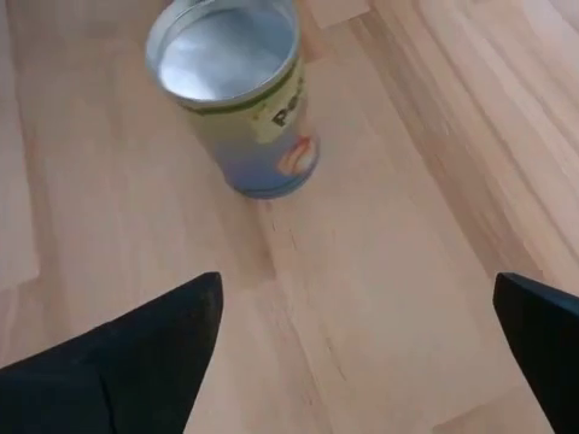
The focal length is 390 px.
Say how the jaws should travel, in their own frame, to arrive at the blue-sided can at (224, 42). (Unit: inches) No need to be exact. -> 2 in to the left / 3 in up / 4 in forward
